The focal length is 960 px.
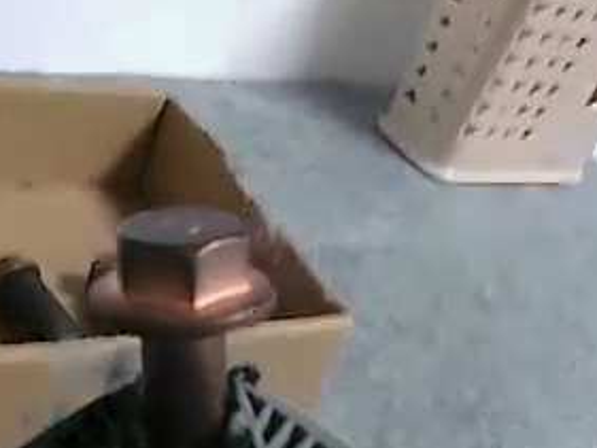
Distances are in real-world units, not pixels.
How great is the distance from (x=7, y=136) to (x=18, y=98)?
0.02 metres

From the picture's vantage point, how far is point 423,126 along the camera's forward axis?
0.61 m

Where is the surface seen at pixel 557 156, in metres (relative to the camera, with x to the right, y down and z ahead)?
(0.171, -0.045, 0.656)

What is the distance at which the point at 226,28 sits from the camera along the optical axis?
58.8 cm

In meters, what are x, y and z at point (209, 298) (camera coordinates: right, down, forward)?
(-0.010, 0.009, 0.109)

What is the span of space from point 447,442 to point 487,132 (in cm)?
26.1

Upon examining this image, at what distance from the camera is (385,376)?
0.41 metres

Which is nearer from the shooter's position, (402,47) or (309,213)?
(309,213)

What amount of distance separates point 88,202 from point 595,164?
450mm

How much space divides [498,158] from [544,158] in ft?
0.14

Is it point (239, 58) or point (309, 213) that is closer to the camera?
point (309, 213)

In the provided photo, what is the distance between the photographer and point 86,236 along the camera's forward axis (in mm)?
412

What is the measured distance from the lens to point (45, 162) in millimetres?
416

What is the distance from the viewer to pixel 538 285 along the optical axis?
0.54 meters

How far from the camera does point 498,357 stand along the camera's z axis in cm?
46.0

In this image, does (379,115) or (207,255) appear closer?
(207,255)

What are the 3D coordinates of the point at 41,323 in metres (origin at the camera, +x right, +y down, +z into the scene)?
(-0.090, 0.035, 0.327)

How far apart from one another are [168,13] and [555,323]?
27.5 centimetres

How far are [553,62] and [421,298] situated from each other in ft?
0.63

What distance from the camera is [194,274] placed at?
107 millimetres

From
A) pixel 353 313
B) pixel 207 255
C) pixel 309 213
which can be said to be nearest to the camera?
pixel 207 255

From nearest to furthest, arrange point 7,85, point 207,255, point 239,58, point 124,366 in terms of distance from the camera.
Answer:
point 207,255
point 124,366
point 7,85
point 239,58

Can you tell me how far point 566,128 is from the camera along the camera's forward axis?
0.64 metres
